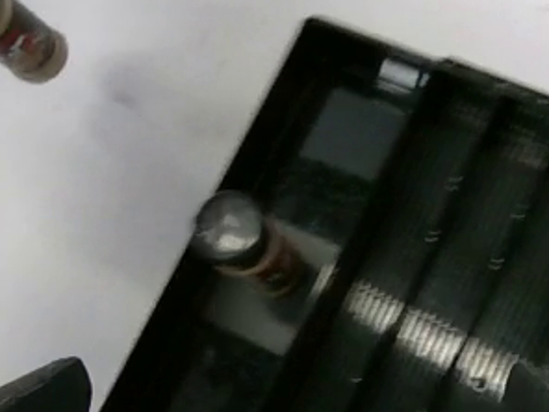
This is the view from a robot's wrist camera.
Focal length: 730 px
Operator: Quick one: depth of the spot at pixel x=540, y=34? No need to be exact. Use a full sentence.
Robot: Looking through the camera, the spot at pixel x=540, y=34 is about 484 mm away.
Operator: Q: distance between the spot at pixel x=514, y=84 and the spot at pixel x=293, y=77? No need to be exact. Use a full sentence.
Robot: The 3D distance between the spot at pixel x=514, y=84 and the spot at pixel x=293, y=77 comes to 137 mm.
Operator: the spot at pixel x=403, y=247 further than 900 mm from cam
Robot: No.
